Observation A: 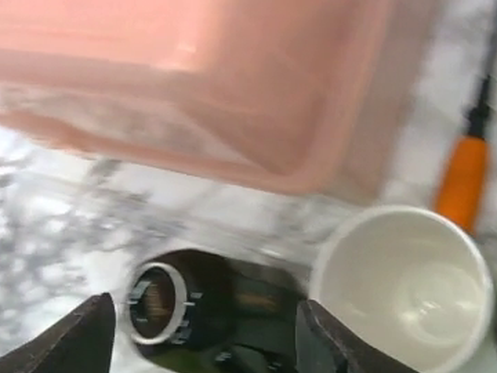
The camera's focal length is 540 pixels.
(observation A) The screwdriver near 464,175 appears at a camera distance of 32.0 cm.
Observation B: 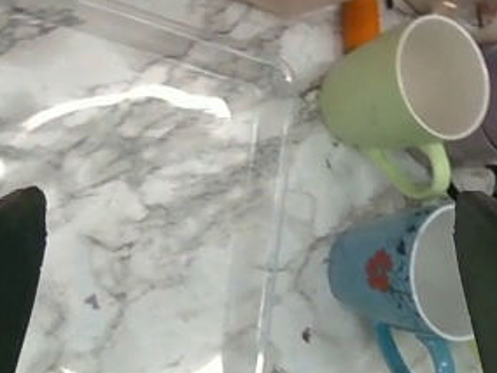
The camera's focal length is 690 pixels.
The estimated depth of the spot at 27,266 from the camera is 14.2 cm.
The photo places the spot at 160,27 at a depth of 44.6 cm.
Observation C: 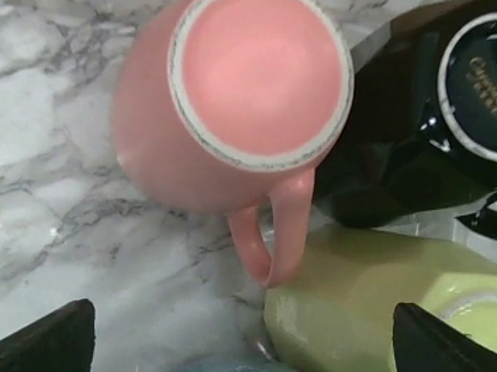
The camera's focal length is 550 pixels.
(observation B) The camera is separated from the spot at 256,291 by 46.6 cm.
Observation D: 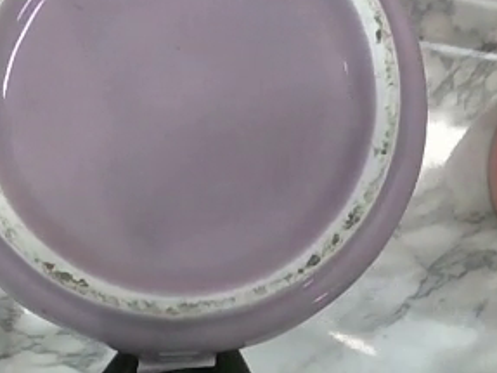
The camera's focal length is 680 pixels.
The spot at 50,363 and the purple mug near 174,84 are 17.8 cm apart.
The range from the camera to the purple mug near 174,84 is 11.5 cm.
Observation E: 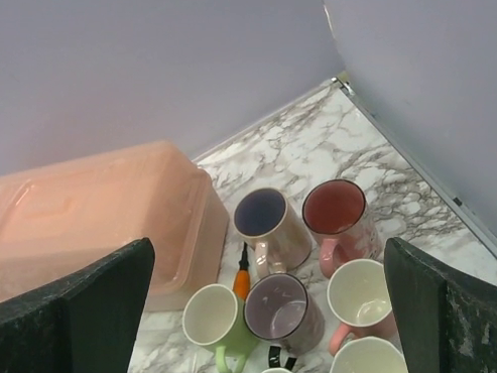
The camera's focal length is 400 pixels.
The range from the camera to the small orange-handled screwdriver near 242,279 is 62.6 cm.
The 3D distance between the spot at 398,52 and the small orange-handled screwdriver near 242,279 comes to 41.4 cm.
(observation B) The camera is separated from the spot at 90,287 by 41.2 cm.
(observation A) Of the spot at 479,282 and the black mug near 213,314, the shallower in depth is the spot at 479,282.
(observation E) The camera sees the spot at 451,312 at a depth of 8.5 cm.
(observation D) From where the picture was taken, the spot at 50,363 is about 25.7 cm away.
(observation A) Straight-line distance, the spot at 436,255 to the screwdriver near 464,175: 5.8 cm.
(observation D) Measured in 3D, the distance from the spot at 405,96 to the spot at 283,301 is 3.9 cm.
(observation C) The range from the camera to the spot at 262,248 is 23.1 cm.
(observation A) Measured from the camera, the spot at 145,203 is 47.5 cm away.
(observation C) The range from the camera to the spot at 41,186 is 24.6 cm.
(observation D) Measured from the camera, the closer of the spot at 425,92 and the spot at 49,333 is the spot at 425,92.
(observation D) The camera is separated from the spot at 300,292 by 11.0 cm.
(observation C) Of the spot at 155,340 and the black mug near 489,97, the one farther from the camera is the spot at 155,340.
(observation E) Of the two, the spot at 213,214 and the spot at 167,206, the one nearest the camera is the spot at 167,206.
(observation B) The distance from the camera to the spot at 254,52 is 48.1 cm.
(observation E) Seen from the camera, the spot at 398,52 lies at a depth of 55.8 cm.
